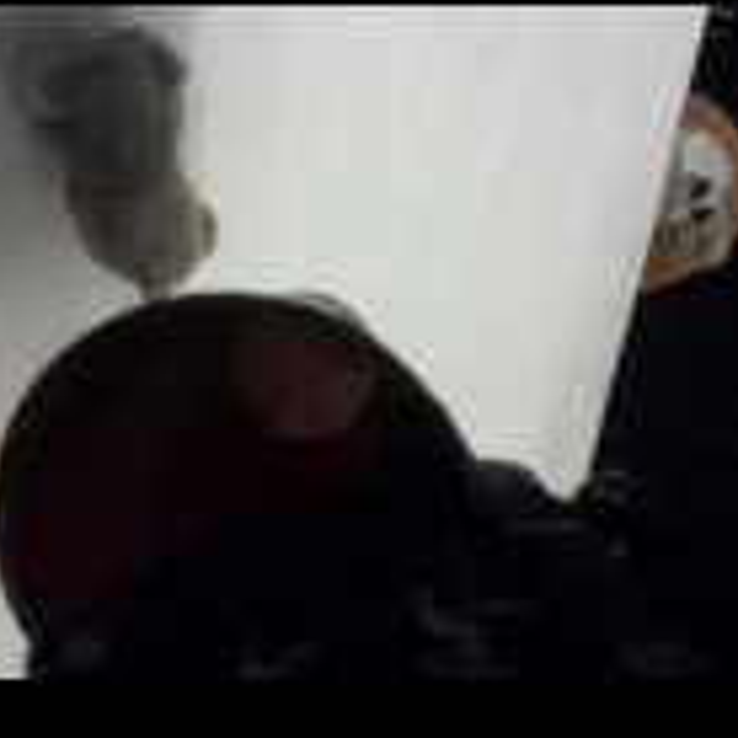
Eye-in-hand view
(1) Tell me how far into the scene the surface at x=505, y=93 sits, measured from the camera.
Solution: 511 mm
(2) What's the depth to the surface at x=419, y=350?
Solution: 552 mm
(3) Please report the distance between the lens and the surface at x=382, y=136.
Solution: 456 mm
(4) What depth does the camera see the surface at x=649, y=109 at?
Solution: 628 mm
(5) What distance separates the surface at x=585, y=179 from the camera?
Solution: 606 mm
(6) what depth is the surface at x=500, y=286 at
Solution: 586 mm
